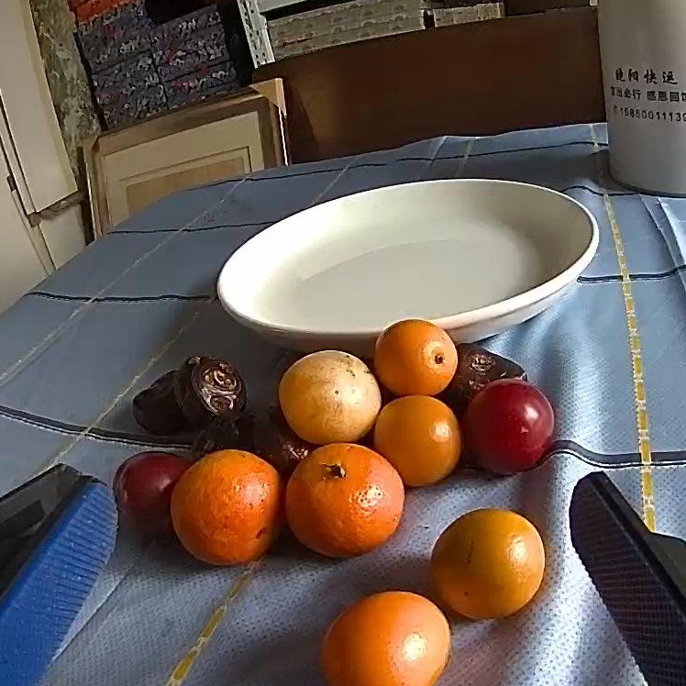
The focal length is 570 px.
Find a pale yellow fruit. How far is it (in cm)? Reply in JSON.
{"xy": [328, 392], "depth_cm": 22.6}
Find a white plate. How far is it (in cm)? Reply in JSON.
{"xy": [470, 256], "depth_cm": 40.4}
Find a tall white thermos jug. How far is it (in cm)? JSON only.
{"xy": [669, 61], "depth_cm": 38.3}
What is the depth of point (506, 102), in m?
1.189
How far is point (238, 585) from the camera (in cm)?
20.2
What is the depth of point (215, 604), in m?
0.196
